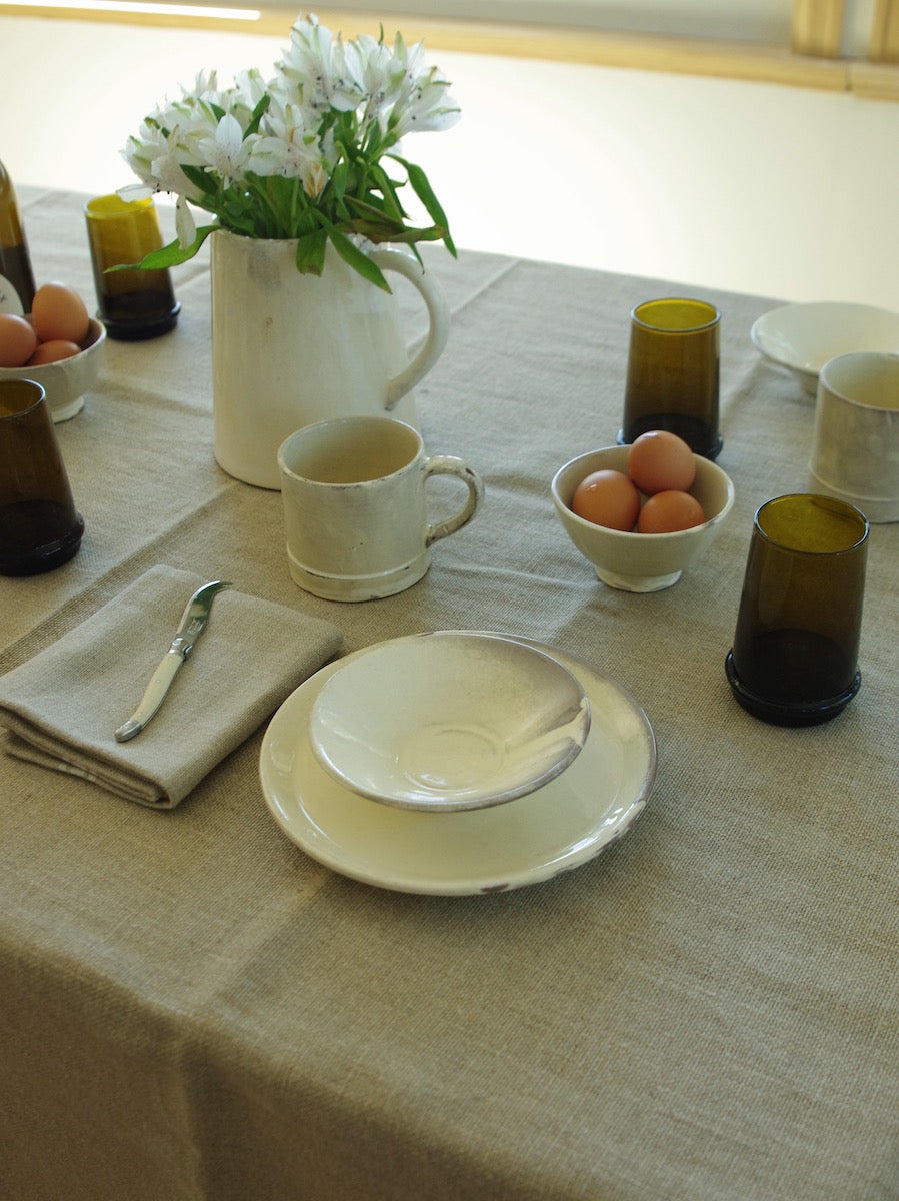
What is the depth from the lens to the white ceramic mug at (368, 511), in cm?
80.1
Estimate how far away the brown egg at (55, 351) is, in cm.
98.0
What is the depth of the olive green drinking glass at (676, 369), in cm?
91.8
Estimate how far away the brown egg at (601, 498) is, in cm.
78.6
